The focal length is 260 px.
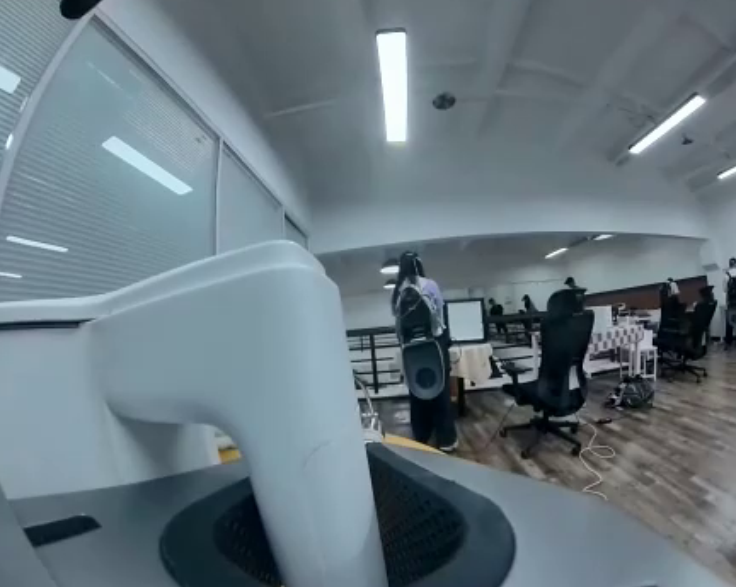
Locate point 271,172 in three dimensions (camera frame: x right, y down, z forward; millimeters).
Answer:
(-904, -1183, 2279)

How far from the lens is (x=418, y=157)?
3610mm

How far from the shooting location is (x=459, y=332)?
8.046ft

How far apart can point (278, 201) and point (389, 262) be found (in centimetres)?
282.5

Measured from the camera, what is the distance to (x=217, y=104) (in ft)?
4.59

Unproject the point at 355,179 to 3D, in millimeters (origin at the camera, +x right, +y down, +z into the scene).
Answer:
(-168, -1673, 3635)

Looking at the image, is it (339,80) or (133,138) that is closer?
(133,138)

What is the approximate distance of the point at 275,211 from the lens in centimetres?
233.1

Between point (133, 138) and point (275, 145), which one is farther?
point (275, 145)

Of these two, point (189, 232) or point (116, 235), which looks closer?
point (116, 235)

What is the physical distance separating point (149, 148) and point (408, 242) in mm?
3057

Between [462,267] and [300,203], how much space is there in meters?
3.45

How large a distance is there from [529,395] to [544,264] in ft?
14.67

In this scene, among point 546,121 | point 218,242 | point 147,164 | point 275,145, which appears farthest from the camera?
point 546,121

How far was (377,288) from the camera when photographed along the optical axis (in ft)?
17.52

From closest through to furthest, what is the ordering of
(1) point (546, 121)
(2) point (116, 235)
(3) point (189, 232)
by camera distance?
(2) point (116, 235), (3) point (189, 232), (1) point (546, 121)

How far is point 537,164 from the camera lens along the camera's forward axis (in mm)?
3529

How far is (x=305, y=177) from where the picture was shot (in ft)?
11.26

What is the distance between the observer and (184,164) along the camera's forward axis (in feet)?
3.64

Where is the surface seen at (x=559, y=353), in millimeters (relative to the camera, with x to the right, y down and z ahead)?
(1219, 352, 1420)

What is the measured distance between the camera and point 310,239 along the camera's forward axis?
3.53 metres

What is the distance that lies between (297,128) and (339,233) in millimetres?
1487

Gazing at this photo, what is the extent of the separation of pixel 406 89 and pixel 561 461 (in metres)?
2.91
